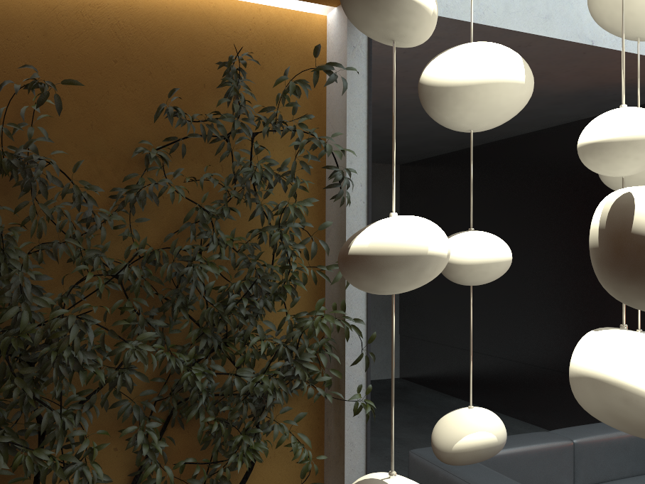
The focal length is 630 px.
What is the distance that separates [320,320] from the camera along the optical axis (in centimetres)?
300

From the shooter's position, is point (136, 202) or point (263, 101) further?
point (263, 101)

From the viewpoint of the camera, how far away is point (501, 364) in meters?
6.86

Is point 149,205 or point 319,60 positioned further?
point 319,60

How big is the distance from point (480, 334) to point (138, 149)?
17.4 ft

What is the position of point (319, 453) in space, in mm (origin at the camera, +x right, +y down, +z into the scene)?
(-17, 1114, 3312)

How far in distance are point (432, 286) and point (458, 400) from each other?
4.82 feet

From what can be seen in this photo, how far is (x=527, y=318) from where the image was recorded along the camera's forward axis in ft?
21.3

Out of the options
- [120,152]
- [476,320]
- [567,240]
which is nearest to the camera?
[120,152]

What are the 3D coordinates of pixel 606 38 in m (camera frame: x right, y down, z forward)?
(1.75, -1.25, 3.85)

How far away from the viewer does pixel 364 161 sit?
10.4 feet

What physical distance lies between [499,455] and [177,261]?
201cm

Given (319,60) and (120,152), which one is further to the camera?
(319,60)

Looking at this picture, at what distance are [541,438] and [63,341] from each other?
2685 mm

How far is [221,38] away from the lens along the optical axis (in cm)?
314

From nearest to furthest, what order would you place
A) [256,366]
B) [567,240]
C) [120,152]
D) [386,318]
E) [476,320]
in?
[120,152]
[256,366]
[567,240]
[476,320]
[386,318]

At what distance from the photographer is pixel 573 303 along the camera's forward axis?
5915 millimetres

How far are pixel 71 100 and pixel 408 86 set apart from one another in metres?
2.66

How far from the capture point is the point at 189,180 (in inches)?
121

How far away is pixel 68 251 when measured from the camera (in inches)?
91.3

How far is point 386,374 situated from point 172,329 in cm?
613

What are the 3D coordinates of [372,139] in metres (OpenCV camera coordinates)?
(0.55, -1.13, 6.97)

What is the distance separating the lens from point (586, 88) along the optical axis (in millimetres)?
4774
